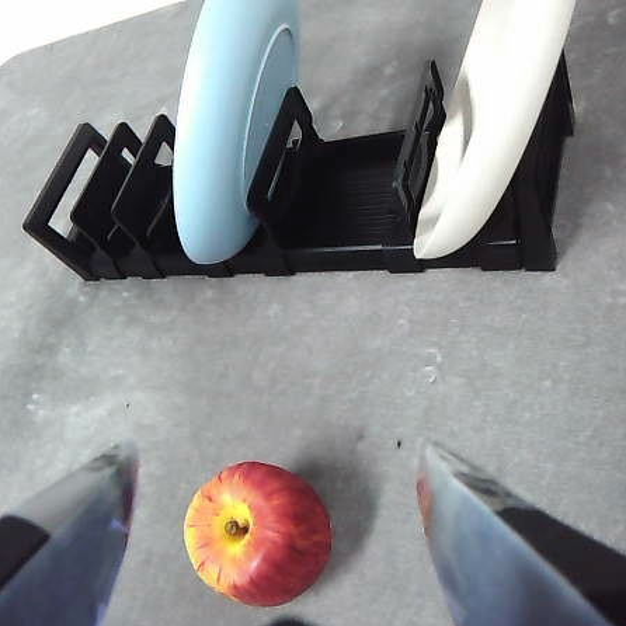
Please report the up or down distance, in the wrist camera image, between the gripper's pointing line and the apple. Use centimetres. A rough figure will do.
Move 12 centimeters down.
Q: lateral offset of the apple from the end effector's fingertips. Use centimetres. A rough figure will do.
Estimate: 1 centimeter to the left.
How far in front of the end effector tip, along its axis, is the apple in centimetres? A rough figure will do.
About 14 centimeters along the axis.
